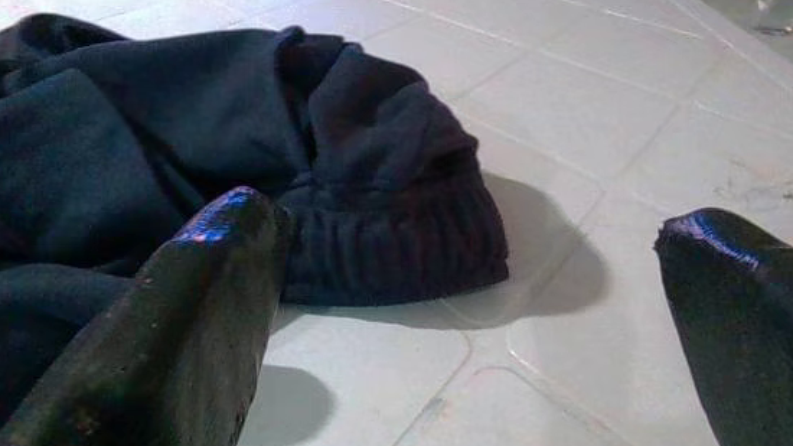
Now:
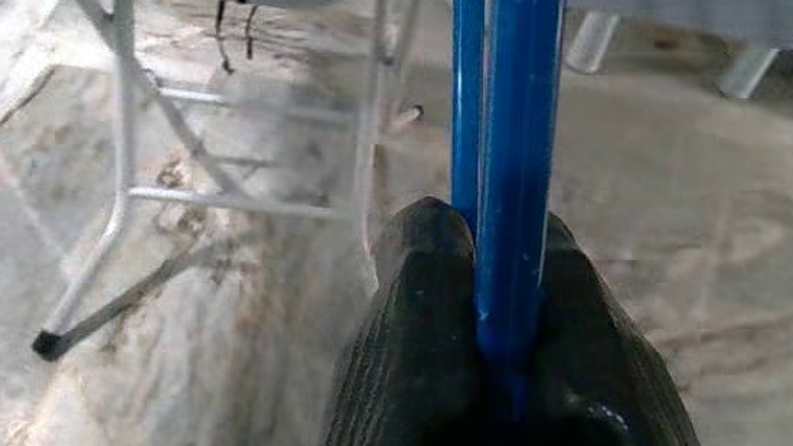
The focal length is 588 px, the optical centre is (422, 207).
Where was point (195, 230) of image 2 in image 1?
out of view
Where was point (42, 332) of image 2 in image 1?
out of view
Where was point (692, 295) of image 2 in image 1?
out of view
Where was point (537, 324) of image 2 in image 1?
on the gripper
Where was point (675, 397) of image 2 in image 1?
on the gripper
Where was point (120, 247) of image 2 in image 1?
out of view
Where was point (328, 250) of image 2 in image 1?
out of view
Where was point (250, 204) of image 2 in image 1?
out of view
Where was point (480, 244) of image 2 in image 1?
on the gripper
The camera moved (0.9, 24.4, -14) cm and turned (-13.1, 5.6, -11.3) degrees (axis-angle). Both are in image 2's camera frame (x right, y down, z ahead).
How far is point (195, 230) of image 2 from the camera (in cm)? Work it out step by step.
Same point in image 1: out of view, so can't triangulate
Depth by eye ≈ 96.3 cm
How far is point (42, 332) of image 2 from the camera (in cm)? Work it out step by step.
Same point in image 1: out of view, so can't triangulate
Depth by eye ≈ 79.2 cm
